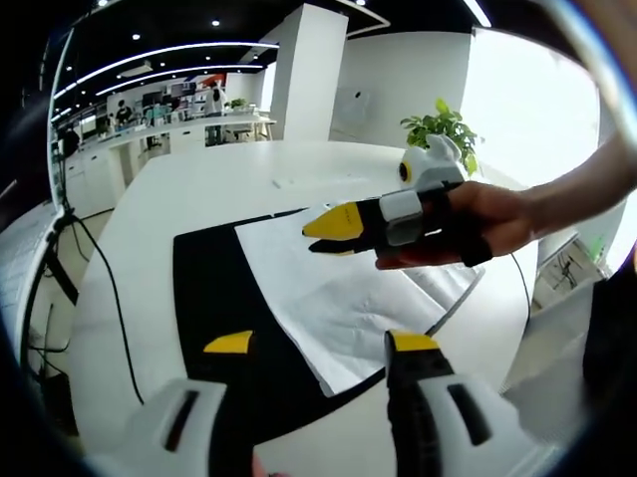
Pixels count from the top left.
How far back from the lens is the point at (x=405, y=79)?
Roughly 6.9ft.
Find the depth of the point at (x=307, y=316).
Close to 0.7ft.
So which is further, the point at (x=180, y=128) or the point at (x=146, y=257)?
My answer is the point at (x=180, y=128).
